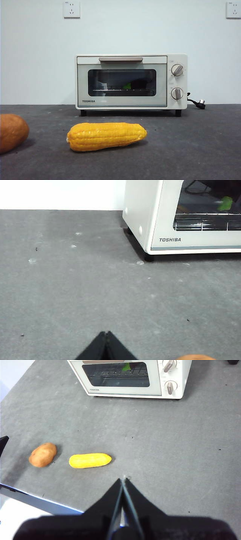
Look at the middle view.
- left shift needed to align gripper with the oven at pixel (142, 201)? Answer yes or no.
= no
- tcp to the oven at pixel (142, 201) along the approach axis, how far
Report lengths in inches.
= 14.3
